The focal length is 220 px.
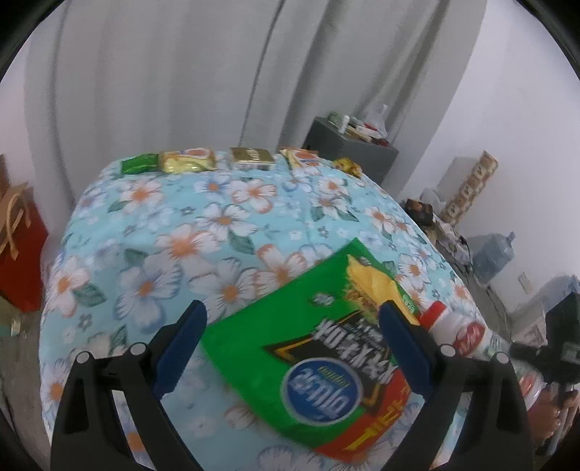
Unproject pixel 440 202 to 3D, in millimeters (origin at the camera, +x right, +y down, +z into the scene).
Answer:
(1226, -331, 1509)

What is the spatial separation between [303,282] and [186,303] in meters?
0.12

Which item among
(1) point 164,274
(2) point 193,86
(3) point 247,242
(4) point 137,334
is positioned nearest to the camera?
(4) point 137,334

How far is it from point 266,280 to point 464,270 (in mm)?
1698

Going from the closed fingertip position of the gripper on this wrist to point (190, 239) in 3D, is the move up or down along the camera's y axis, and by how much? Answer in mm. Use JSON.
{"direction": "up", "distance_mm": 39}

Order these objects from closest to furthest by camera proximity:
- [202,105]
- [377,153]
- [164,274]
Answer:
[164,274], [202,105], [377,153]

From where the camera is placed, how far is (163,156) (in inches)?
12.08

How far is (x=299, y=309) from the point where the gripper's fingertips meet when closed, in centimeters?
7.5

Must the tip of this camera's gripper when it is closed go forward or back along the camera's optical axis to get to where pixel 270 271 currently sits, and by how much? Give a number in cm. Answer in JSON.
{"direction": "forward", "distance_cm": 9.7}

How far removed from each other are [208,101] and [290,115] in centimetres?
43.9

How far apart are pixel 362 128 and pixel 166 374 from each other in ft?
4.68

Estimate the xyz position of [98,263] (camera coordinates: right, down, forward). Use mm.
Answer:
(-196, 21, 164)

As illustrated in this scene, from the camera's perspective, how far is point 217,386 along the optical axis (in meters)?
0.14

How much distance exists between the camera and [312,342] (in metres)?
0.18

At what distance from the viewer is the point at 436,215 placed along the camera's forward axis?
1.53 meters

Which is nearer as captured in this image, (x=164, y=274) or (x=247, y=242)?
(x=164, y=274)

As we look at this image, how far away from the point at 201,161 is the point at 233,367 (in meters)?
0.30

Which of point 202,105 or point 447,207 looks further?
point 447,207

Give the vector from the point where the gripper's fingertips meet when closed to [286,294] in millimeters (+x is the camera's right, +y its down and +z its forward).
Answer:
(-4, 14, 80)

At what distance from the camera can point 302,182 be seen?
0.36m

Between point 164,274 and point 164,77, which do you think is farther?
point 164,77

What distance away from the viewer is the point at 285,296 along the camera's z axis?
0.21 metres

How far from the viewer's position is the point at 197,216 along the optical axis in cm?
24.8

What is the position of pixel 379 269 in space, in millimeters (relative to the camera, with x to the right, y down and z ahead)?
(114, 33, 270)

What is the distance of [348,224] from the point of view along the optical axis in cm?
32.5

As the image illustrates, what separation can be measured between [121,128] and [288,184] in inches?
33.13

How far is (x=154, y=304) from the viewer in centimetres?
16.4
